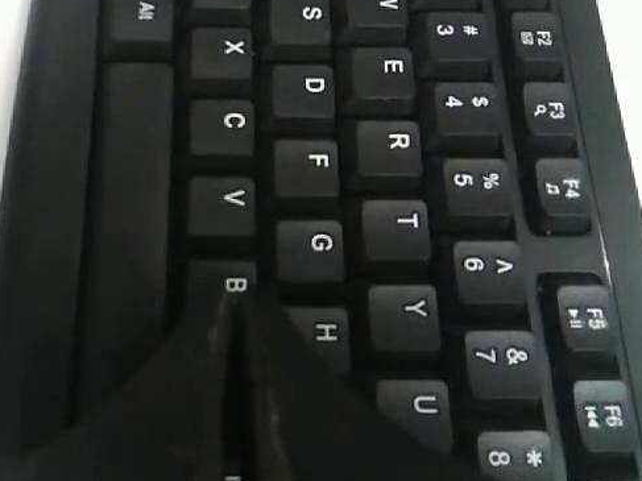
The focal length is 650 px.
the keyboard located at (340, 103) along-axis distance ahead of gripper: 4.8 cm
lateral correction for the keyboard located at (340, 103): Right
